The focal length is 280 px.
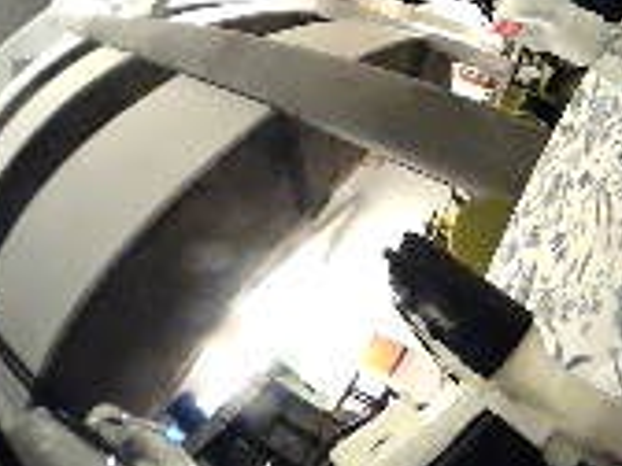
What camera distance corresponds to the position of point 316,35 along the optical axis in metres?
3.04

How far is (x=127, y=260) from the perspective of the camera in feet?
5.72

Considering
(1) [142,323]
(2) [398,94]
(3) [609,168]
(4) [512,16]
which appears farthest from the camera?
(1) [142,323]

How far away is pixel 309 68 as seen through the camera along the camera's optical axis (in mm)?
1930

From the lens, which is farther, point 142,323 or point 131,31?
point 131,31

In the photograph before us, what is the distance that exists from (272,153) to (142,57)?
7.404 ft

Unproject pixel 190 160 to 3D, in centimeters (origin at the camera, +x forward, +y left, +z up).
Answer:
(193.4, 87.4, 48.0)

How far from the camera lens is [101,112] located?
9.135 feet

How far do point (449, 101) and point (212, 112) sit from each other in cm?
186.2

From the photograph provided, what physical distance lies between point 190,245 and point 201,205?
35.3cm

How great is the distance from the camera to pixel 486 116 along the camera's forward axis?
1.47 metres

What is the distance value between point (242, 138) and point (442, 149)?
144.1cm

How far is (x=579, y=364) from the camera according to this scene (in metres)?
0.21

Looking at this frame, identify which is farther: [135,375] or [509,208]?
[135,375]

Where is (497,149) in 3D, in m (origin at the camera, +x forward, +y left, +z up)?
(1.475, -1.165, 0.478)

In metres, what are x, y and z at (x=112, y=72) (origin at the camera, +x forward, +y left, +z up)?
(2.615, 2.418, 1.697)

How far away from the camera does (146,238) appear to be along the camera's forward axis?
1.78m

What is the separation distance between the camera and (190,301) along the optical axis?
2536 mm

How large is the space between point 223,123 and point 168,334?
194.7 centimetres

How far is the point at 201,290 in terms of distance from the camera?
2594mm

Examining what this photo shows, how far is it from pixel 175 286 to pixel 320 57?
2.16 m

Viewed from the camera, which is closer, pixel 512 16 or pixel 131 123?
pixel 512 16

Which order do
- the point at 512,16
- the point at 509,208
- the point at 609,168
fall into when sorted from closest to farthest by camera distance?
the point at 512,16 < the point at 609,168 < the point at 509,208
